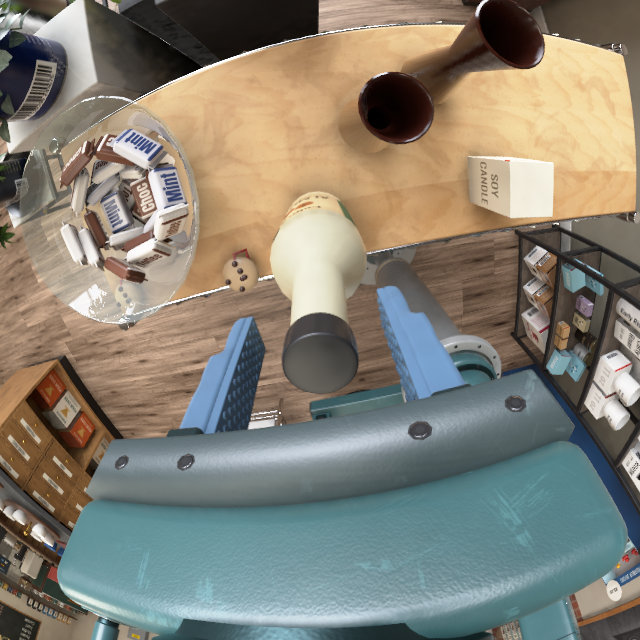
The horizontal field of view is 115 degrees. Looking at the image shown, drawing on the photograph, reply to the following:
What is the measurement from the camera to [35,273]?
1.302 metres

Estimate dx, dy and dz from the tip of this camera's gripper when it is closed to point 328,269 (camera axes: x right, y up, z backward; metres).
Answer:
(0.006, 0.029, -0.027)

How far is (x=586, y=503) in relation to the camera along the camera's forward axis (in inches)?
1.22

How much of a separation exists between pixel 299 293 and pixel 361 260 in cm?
7.3

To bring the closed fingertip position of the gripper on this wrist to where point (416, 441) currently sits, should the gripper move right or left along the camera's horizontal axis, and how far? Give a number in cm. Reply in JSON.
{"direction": "right", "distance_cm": 1.9}

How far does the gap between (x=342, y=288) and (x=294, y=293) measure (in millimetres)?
26

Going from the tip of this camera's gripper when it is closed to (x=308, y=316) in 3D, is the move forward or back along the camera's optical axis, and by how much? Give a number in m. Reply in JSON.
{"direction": "back", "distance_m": 0.022}

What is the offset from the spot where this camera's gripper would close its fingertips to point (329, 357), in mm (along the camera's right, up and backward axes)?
(4, -14, 30)

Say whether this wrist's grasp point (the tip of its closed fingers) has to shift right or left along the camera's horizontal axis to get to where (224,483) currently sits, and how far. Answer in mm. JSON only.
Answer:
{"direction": "left", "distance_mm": 18}

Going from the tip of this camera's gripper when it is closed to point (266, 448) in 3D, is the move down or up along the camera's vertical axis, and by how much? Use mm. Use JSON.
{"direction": "down", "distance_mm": 26}

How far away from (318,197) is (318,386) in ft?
0.720

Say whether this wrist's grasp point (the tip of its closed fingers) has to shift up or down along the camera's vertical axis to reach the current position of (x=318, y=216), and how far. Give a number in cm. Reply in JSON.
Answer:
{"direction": "up", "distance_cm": 7.3}

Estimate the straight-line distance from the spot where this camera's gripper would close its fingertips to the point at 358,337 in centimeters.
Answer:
138.2

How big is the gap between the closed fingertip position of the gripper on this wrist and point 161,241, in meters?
0.238

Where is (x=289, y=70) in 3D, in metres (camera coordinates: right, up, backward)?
(-0.035, 0.283, -0.283)

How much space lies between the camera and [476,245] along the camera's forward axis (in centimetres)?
129.2

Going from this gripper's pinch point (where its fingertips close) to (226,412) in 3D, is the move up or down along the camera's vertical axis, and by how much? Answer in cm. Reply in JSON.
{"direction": "down", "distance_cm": 3.0}

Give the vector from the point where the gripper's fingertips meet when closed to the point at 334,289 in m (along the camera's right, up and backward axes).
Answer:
(0.008, 0.016, -0.007)

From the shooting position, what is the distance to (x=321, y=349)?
0.396ft

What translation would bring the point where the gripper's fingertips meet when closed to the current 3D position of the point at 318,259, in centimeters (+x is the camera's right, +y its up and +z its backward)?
(0.0, 3.7, -3.8)
